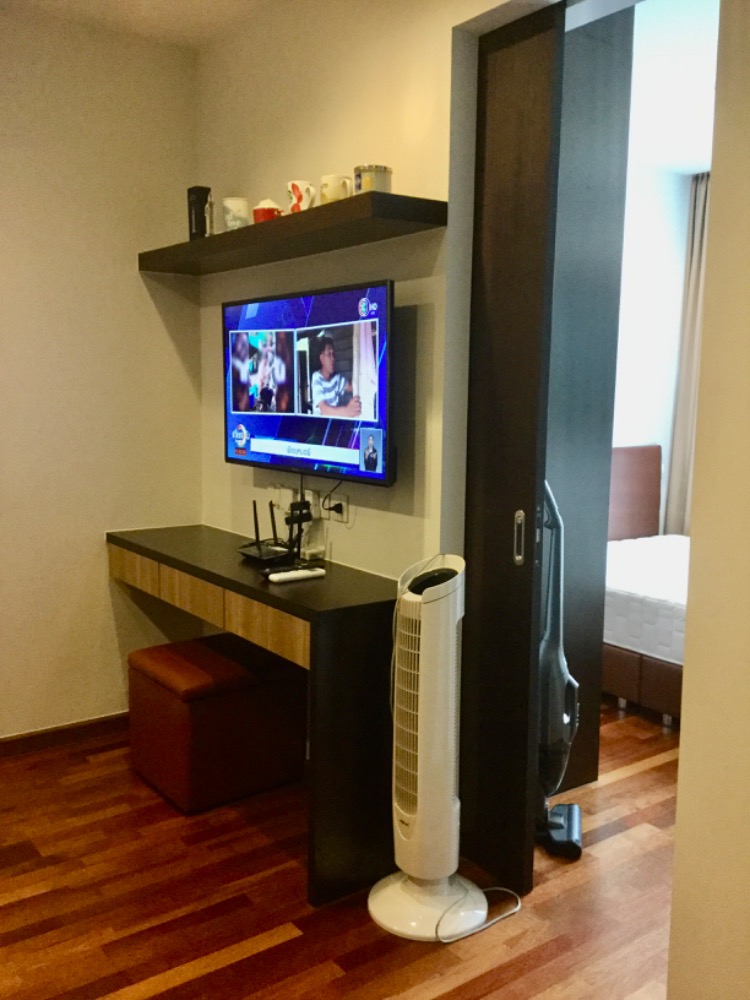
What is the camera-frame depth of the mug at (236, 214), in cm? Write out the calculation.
Opposite edges: (235, 197), (235, 229)
True span across the line of sight ~ 10.7 cm
Apparent span = 229 - 197 = 32 px
Focal length ~ 900 px
Distance from the camera = focal length * true span / apparent span = 900 * 10.7 / 32 = 300.9 cm
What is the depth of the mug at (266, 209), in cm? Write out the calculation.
Opposite edges: (252, 219), (283, 212)
True span across the line of sight ~ 9.9 cm
Apparent span = sqrt((283 - 252)**2 + (219 - 212)**2) = 32 px
Distance from the camera = focal length * true span / apparent span = 900 * 9.9 / 32 = 278.4 cm
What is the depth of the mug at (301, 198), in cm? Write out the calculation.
Opposite edges: (297, 180), (297, 212)
True span across the line of sight ~ 9.3 cm
Apparent span = 212 - 180 = 32 px
Distance from the camera = focal length * true span / apparent span = 900 * 9.3 / 32 = 261.6 cm
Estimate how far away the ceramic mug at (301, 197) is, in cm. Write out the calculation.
Opposite edges: (298, 180), (298, 212)
True span across the line of sight ~ 9.3 cm
Apparent span = 212 - 180 = 32 px
Distance from the camera = focal length * true span / apparent span = 900 * 9.3 / 32 = 261.6 cm
